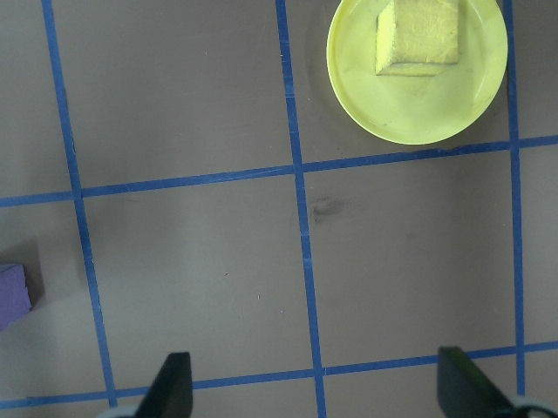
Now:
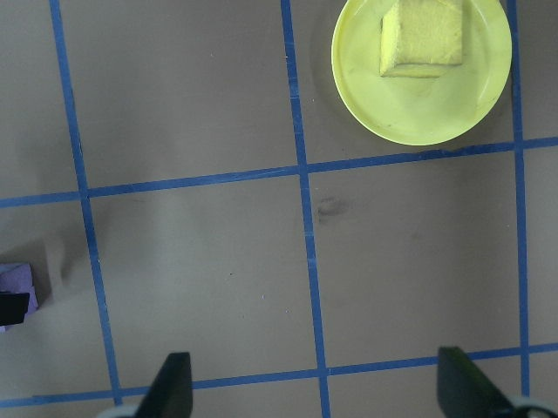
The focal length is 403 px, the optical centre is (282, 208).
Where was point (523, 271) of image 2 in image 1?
[519, 270]
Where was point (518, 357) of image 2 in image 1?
[513, 356]
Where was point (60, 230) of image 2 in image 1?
[53, 230]
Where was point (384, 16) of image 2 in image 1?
[379, 15]
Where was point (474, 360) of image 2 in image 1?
[473, 360]
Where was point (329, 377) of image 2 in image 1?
[324, 377]
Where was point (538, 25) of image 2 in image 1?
[534, 24]
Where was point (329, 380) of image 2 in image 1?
[325, 380]
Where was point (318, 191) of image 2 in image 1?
[314, 190]
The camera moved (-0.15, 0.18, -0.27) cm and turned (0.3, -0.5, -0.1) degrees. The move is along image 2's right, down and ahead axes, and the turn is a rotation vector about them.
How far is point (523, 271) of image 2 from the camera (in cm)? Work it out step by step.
In image 1: (519, 270)
Lens distortion: small
Without the rotation = (519, 270) rotated by (-0.3, 0.5, 0.1) degrees = (524, 273)
Disparity in y = 273 - 271 = 2 px, too small to triangulate
Depth by eye: about 46.1 cm
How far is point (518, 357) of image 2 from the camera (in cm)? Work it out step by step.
In image 1: (513, 356)
Lens distortion: small
Without the rotation = (513, 356) rotated by (-0.3, 0.5, 0.1) degrees = (518, 360)
Disparity in y = 360 - 357 = 3 px, too small to triangulate
Depth by eye: about 47.5 cm
